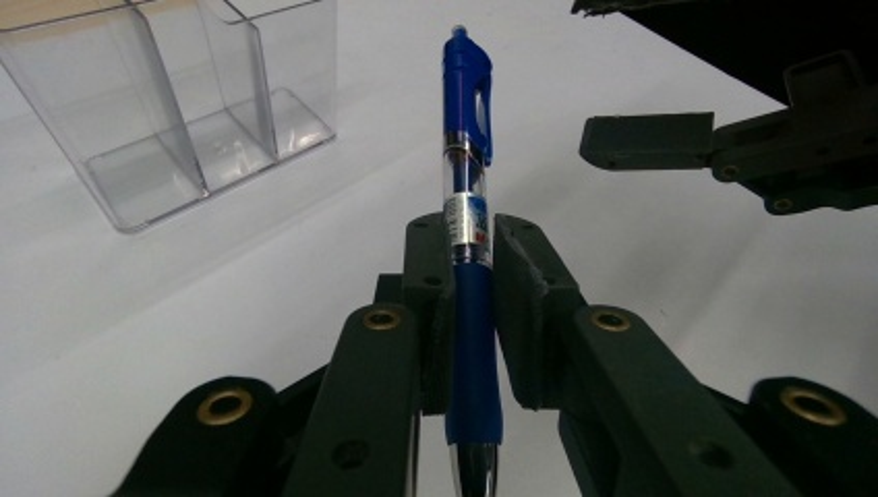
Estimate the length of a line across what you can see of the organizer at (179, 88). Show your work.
Real span ≈ 13.2 cm
Edge pixels: (40, 115), (334, 115)
Span in the image = 334 − 40 = 294 px
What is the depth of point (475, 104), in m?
0.12
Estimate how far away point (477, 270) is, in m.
0.10
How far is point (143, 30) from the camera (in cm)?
15.8
